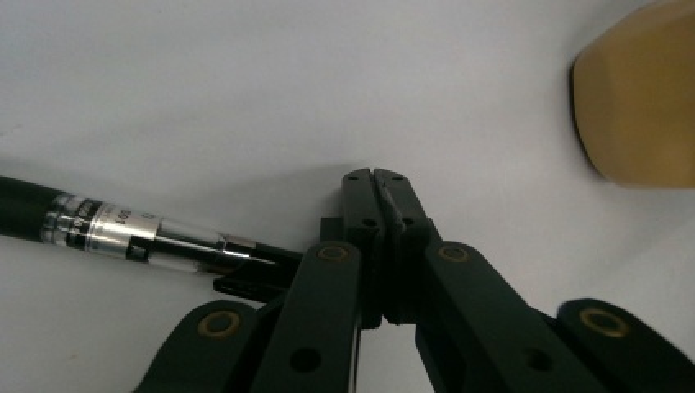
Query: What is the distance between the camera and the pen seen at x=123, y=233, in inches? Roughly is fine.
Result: Its depth is about 3in.
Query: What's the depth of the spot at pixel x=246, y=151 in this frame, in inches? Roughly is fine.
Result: Close to 4in.
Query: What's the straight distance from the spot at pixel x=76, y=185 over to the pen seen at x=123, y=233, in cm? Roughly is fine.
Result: 2cm or so.
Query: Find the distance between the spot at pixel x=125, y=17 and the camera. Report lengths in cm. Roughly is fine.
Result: I'd say 9cm.
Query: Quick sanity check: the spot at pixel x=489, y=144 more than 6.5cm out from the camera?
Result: Yep.
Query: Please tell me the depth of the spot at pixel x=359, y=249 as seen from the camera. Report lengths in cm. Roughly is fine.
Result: Around 8cm.
